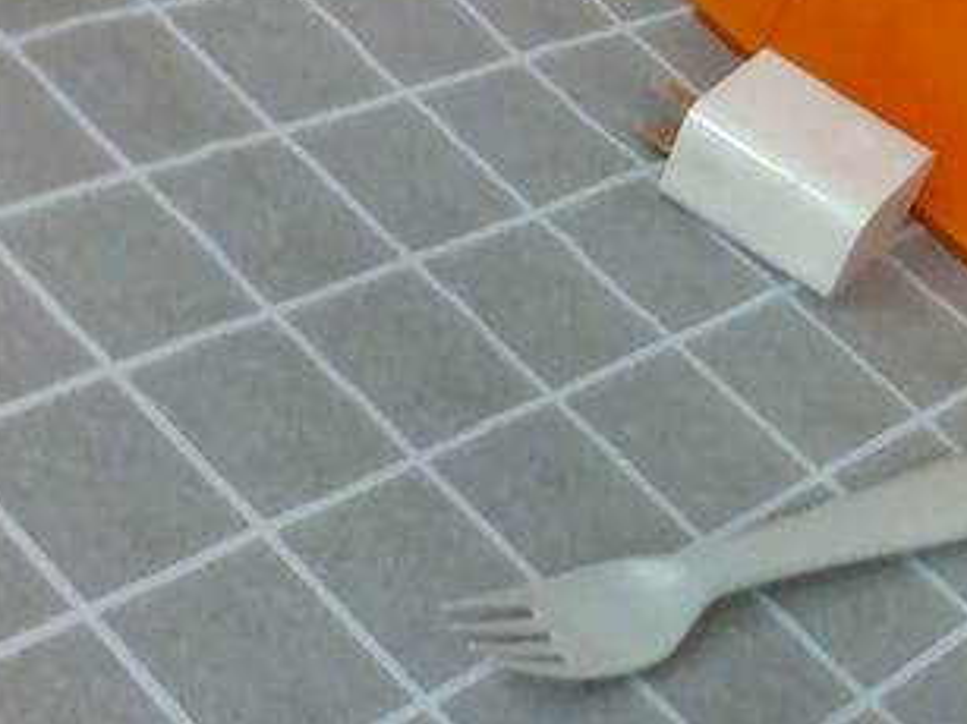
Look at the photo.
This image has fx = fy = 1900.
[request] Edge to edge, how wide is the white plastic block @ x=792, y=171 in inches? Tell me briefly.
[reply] It's about 2.2 inches across.
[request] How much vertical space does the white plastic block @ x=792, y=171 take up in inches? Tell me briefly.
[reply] I'd say 1.0 inches.
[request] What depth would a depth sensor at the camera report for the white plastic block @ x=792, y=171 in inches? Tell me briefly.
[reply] Close to 16.9 inches.
